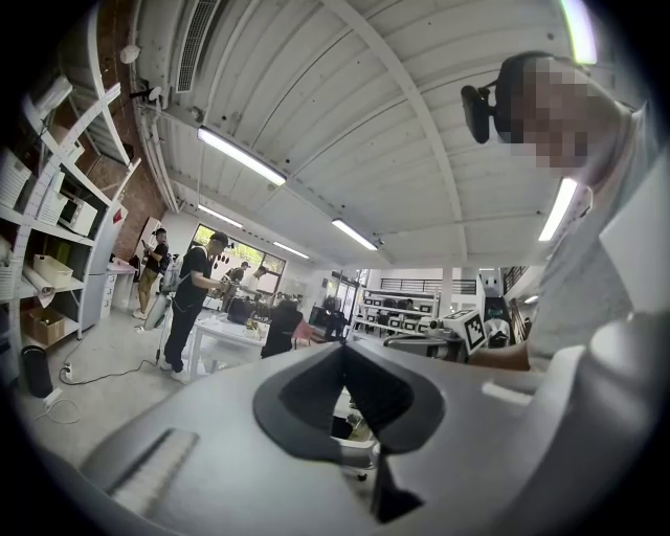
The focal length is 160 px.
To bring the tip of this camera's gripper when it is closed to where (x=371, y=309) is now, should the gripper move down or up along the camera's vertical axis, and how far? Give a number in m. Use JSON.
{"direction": "down", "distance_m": 1.112}

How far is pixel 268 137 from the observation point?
158.1 cm

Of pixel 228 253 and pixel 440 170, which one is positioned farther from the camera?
pixel 228 253

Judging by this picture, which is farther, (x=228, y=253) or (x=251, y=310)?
(x=228, y=253)

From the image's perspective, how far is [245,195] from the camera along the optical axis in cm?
292.3

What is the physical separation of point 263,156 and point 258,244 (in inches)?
142.13

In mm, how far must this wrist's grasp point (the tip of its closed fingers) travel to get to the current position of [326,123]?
2015

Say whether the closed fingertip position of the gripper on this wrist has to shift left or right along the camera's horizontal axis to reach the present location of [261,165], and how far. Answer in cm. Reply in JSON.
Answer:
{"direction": "left", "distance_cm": 94.8}

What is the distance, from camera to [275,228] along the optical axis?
4045 millimetres

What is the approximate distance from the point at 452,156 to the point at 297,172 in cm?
206.2

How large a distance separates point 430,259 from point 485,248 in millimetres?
1331

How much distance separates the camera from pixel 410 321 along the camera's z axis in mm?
3260

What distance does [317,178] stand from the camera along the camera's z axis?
2203 millimetres

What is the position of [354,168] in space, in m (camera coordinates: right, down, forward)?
(0.200, -1.301, 1.882)

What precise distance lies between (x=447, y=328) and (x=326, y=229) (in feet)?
11.98

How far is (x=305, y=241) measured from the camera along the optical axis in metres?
4.71

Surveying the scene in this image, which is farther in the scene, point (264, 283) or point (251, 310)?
point (264, 283)

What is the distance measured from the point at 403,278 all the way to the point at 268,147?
524.3 cm

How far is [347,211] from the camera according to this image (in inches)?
113.76

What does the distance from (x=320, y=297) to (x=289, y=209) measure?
3005 mm

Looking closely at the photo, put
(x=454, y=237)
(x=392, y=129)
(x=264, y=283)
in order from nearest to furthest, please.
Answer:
(x=392, y=129)
(x=454, y=237)
(x=264, y=283)

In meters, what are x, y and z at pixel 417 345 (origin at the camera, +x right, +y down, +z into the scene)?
(0.120, 0.124, 0.213)

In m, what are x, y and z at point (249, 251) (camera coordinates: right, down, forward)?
(-2.980, -0.477, 4.816)

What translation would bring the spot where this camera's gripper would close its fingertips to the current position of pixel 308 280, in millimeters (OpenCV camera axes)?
(-1041, 415, 5077)

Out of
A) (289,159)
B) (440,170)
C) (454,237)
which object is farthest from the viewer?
(454,237)

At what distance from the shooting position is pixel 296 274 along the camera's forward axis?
197.13 inches

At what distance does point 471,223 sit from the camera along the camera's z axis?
2.11m
